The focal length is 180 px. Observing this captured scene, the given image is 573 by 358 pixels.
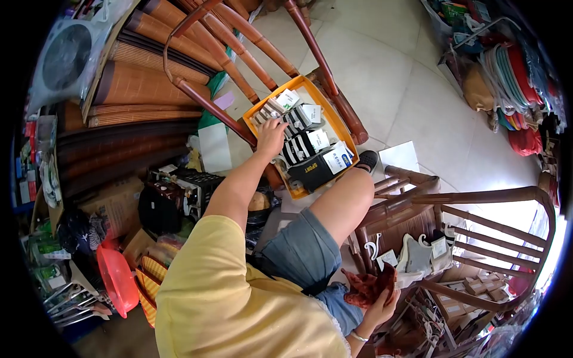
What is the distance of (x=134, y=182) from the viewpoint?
2.219 feet

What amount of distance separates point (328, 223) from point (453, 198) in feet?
1.127

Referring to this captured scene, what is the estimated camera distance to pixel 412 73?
2.497ft

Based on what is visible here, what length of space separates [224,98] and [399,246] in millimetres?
1143

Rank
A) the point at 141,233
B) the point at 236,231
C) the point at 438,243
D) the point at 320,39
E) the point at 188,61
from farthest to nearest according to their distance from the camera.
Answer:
1. the point at 320,39
2. the point at 188,61
3. the point at 141,233
4. the point at 438,243
5. the point at 236,231

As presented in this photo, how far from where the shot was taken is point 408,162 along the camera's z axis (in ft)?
2.726

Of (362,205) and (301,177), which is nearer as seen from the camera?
(362,205)

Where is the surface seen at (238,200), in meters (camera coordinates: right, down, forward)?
(-0.100, 0.051, 0.333)

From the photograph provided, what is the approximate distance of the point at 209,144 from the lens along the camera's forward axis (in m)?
1.019

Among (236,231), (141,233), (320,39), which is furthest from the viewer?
(320,39)

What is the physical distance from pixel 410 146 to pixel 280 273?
2.877 feet

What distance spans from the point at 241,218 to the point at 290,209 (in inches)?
28.77

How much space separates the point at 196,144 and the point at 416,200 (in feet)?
3.781

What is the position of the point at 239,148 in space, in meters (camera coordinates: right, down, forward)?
(-0.291, -0.138, 1.006)

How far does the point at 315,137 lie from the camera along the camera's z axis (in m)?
0.579

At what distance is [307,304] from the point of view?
0.247m

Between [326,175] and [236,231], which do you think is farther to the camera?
[326,175]

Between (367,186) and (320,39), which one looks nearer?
(367,186)

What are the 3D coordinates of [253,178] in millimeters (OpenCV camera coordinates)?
(-86, 11, 415)

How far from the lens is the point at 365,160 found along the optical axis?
87.5 cm

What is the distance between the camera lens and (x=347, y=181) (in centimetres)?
44.6

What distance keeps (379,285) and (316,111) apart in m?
0.562

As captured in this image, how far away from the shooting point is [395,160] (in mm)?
847
